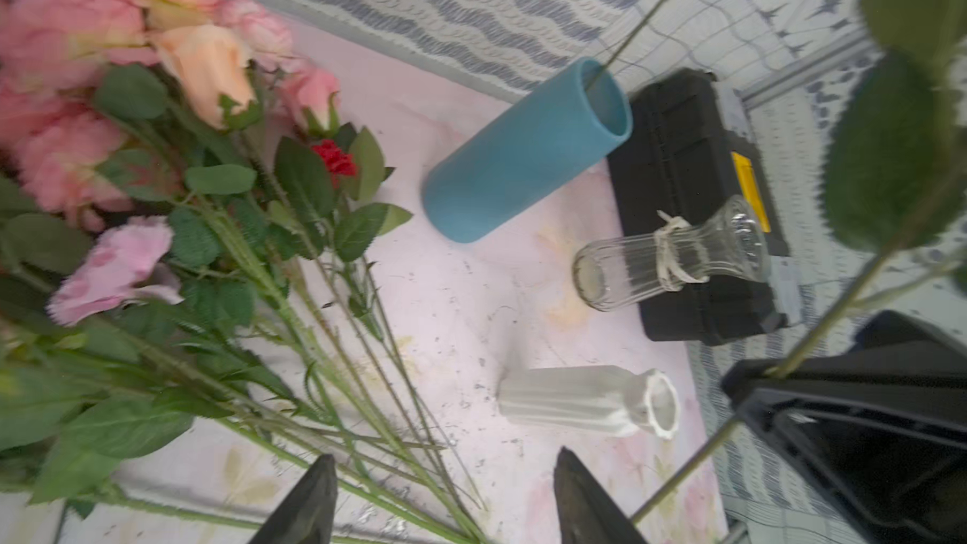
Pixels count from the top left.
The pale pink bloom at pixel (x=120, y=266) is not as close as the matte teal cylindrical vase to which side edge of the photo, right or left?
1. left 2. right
2. right
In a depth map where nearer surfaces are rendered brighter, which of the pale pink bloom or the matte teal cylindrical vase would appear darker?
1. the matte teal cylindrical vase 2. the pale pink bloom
1. the matte teal cylindrical vase
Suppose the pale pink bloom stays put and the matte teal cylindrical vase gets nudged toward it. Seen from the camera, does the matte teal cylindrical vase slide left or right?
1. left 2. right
1. left
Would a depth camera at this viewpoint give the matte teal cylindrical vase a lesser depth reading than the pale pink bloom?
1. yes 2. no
2. no
